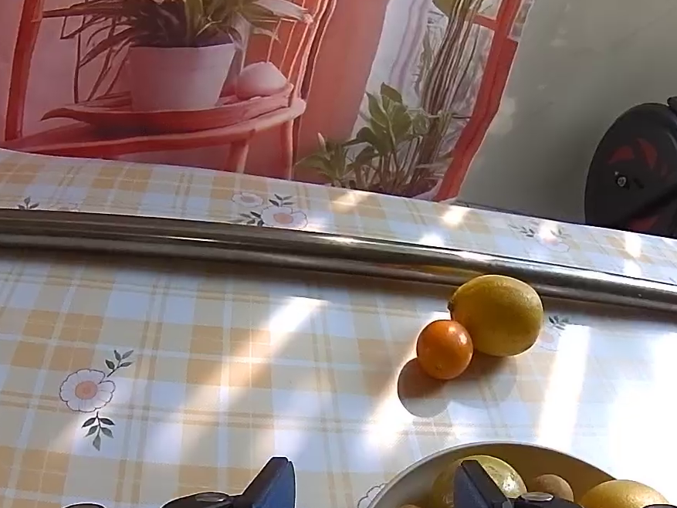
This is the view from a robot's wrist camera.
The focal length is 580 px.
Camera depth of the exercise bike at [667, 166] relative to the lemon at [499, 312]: farther.
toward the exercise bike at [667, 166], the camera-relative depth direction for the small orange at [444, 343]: farther
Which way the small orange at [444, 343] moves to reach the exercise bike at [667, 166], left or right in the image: right.
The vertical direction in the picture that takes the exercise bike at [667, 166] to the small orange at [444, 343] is down.
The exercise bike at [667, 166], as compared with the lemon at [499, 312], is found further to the right in the image.
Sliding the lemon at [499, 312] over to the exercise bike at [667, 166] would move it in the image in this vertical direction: up.
